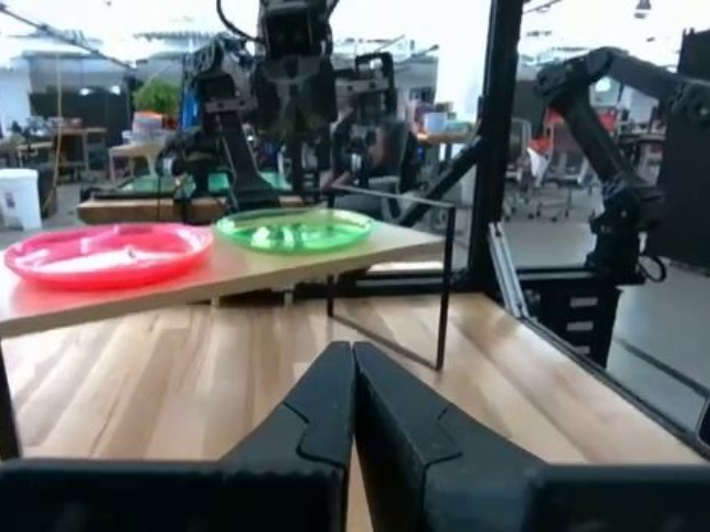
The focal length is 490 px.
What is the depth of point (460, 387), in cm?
50.2
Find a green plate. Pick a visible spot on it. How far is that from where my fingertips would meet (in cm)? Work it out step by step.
Where the fingertips would meet: pixel (356, 364), depth ≈ 11.0 cm
Green plate: pixel (293, 229), depth ≈ 50.2 cm
Forward = object depth - fingertip depth = 50.2 - 11.0 = 39.2 cm
Right of the fingertips ≈ -2.8 cm
Down from the fingertips ≈ -6.8 cm
Straight-line distance = √(forward² + right² + down²) = √(39.2² + (-2.8)² + (-6.8)²) = 39.9 cm
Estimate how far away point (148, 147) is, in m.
2.061
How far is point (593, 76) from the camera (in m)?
0.776
